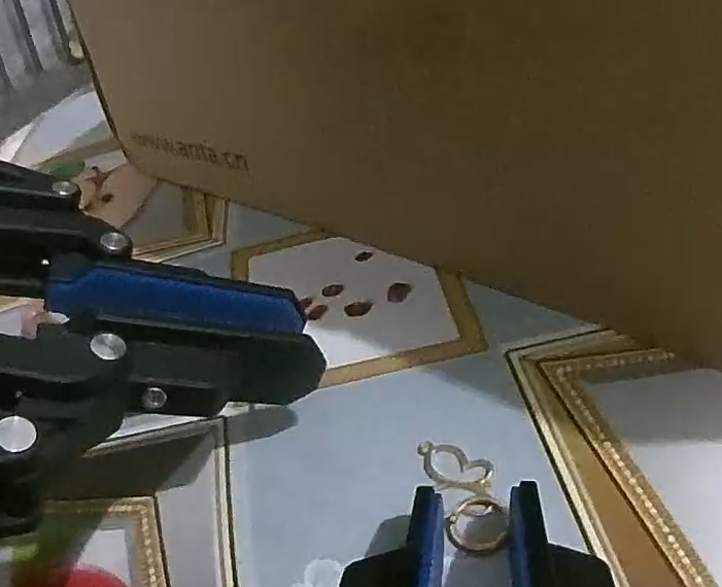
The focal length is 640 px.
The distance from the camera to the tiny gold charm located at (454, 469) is 13 centimetres.
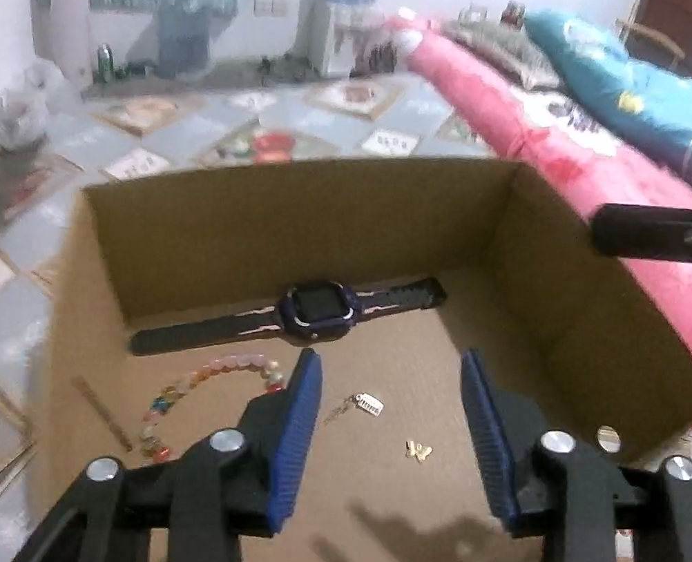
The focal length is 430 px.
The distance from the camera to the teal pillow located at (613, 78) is 60 centimetres.
